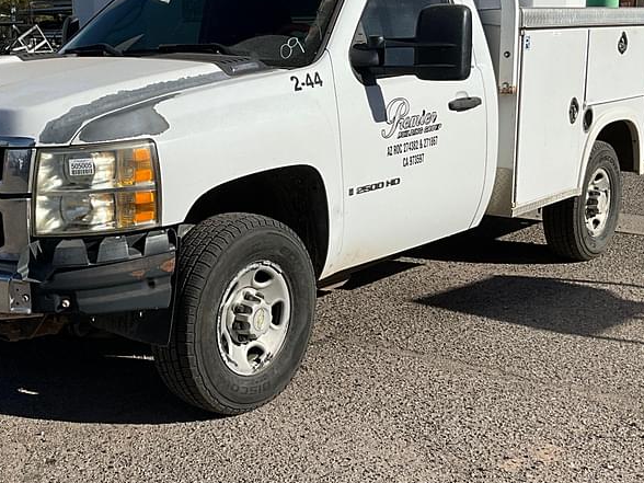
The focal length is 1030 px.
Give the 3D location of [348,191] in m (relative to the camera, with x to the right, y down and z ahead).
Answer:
(0.12, -0.24, 4.88)

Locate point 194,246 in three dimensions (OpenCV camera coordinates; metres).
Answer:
(-0.52, 0.02, 4.15)

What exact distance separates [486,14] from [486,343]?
183 centimetres

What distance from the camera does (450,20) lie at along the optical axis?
486 cm

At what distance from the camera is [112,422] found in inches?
175

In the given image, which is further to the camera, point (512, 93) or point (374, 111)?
point (512, 93)

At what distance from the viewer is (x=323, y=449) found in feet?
13.8

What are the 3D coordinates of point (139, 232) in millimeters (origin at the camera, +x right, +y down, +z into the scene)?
(-701, -34, 3929)

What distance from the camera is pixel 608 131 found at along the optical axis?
761 centimetres

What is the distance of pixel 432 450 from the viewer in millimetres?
4222

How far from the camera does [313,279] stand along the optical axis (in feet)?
15.4

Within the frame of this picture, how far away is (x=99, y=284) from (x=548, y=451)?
191cm

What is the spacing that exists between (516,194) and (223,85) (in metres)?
2.37

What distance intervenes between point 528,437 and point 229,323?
1321mm

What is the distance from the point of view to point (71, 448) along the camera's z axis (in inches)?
164

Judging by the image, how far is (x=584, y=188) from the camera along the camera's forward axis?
6989 millimetres

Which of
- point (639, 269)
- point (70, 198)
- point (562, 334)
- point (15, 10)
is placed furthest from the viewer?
point (15, 10)

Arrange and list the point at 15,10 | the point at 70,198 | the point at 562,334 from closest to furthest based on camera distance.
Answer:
the point at 70,198, the point at 562,334, the point at 15,10

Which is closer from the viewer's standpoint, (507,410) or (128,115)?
(128,115)

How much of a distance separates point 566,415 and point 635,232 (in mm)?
4223

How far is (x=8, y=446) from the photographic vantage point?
4177 millimetres

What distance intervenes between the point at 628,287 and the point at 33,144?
14.1 ft

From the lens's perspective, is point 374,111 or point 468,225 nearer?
point 374,111
